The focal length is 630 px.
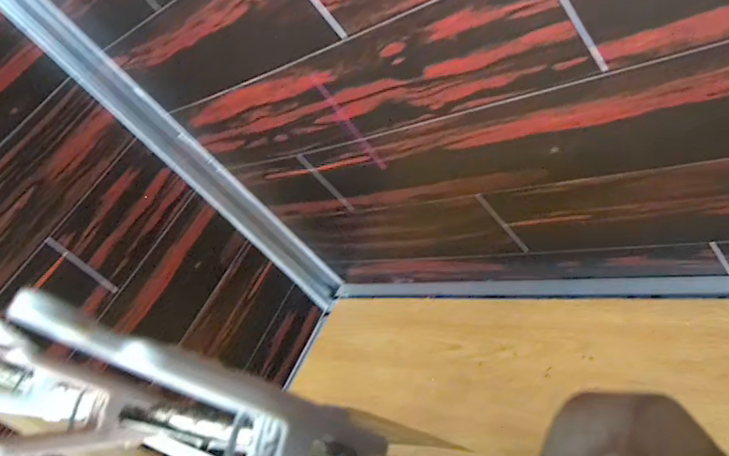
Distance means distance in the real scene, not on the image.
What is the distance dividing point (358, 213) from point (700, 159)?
0.486 m

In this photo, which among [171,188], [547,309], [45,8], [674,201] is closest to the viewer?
[674,201]

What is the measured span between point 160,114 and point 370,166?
0.360 m

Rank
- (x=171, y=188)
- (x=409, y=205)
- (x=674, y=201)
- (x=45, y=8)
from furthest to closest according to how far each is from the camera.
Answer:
(x=171, y=188)
(x=45, y=8)
(x=409, y=205)
(x=674, y=201)

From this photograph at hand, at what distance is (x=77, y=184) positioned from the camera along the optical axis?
925 millimetres

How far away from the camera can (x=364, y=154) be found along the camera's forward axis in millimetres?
759

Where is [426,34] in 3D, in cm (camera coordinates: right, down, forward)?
(5.8, -16.4, 55.0)

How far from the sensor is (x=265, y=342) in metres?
1.103

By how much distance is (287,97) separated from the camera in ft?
2.451

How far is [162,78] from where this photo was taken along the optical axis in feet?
2.863

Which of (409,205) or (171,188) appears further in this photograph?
(171,188)

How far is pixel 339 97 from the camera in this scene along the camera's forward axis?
27.38 inches

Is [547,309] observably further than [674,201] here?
Yes

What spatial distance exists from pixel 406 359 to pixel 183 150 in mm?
445

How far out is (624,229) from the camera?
25.00 inches

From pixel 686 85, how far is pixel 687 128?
0.044m

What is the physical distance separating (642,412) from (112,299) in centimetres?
94.7

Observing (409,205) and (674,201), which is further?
(409,205)

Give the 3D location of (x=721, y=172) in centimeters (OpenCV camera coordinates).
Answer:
(30.9, -4.5, 50.5)

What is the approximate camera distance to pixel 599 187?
59.8 centimetres

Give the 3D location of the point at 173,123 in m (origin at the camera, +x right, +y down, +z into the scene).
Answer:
(-0.274, -0.149, 0.968)

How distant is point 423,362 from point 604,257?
27.4 cm

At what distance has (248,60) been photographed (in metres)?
0.728
